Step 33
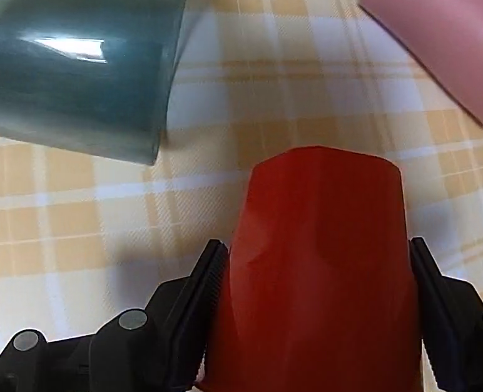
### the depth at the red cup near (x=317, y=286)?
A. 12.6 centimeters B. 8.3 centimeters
B.

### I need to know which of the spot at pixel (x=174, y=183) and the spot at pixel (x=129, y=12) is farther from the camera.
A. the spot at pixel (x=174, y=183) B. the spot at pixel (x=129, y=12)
A.

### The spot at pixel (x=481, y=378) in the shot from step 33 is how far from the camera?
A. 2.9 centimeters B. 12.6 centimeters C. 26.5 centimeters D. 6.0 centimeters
D.

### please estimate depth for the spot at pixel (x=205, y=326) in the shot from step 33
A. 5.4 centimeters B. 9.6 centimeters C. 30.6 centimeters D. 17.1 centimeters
B.

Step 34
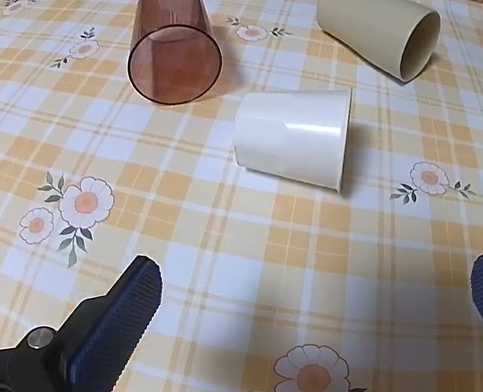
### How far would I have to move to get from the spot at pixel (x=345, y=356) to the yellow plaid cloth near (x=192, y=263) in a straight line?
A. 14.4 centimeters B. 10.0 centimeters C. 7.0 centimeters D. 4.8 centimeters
B.

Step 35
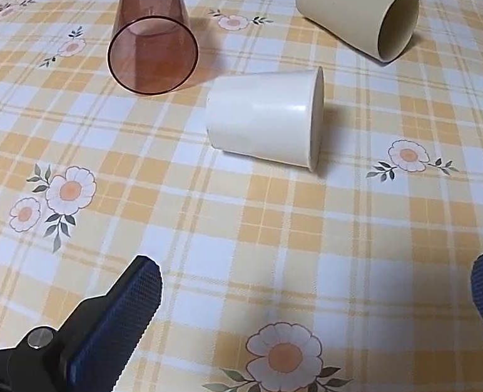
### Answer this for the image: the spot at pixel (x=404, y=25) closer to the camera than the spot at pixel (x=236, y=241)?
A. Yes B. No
B.

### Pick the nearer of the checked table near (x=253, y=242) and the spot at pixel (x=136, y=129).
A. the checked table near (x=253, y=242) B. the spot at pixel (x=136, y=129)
A.

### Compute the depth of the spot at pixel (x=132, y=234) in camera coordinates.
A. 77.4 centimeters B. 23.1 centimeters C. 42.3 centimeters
B.

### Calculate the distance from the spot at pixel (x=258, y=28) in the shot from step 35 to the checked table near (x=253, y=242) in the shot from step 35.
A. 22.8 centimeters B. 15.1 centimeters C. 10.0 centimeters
A.

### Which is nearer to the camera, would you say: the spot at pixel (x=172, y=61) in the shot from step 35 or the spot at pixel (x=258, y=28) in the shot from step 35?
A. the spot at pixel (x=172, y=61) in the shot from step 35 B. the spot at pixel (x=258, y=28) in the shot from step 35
A.

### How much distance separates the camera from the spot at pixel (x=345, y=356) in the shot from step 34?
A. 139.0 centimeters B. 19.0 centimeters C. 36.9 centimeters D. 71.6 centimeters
B.

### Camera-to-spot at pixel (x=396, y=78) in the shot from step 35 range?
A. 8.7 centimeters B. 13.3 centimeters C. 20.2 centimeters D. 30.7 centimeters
D.

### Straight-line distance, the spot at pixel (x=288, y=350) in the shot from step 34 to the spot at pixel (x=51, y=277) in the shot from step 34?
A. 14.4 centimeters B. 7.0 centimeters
A.

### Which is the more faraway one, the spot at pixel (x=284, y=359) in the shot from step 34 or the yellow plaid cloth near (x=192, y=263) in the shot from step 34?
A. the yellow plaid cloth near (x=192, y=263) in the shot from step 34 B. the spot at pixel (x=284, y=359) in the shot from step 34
A.

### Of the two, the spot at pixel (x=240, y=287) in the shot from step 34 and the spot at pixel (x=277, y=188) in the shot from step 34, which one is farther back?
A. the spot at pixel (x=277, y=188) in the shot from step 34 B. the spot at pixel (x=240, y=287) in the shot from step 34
A.

